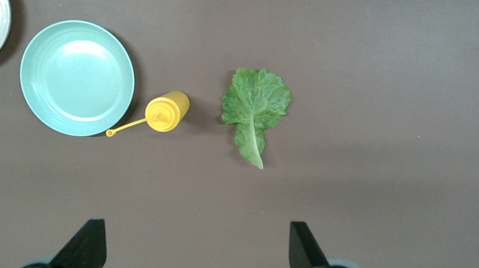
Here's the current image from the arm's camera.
Estimate the camera's range to the leaf.
A: 25cm
B: 54cm
=> B
how much to nudge the hand left or right for the leaf
A: left: 8cm
B: right: 8cm
=> B
What's the gripper-frame vertical offset between the gripper's line and the leaf?
A: down: 4cm
B: up: 4cm
=> B
